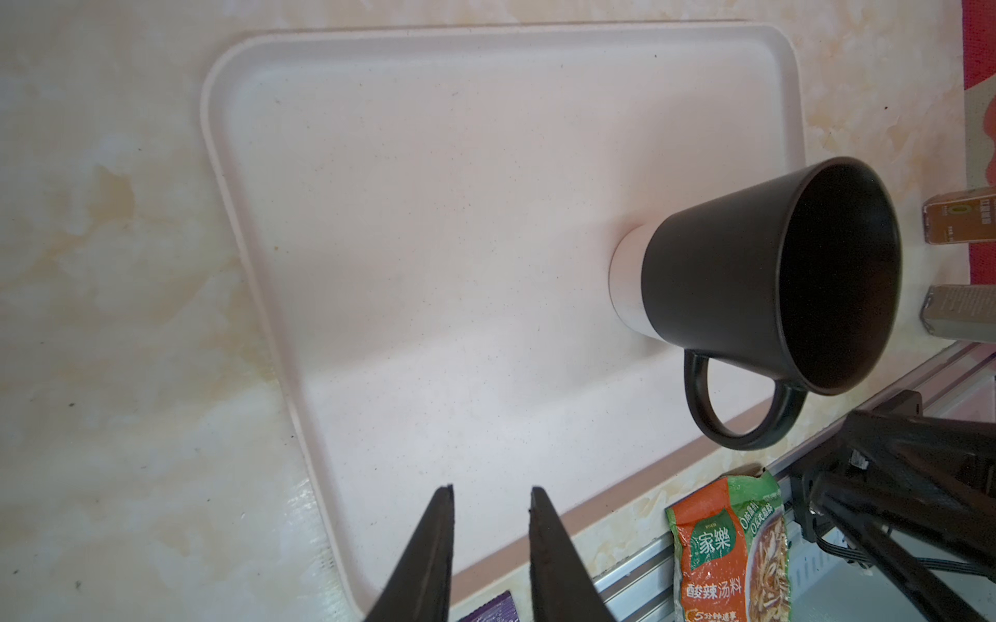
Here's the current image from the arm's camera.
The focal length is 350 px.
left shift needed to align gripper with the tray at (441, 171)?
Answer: yep
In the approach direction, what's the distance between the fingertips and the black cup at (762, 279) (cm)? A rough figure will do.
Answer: About 5 cm, forward only.
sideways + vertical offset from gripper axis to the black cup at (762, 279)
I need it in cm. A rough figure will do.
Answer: In the end effector's frame, pointing the fingers straight at the black cup at (762, 279) calls for a shift of 10 cm to the right and 4 cm up.
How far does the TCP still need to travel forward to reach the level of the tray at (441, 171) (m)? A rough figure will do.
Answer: 0.13 m in the pointing direction.
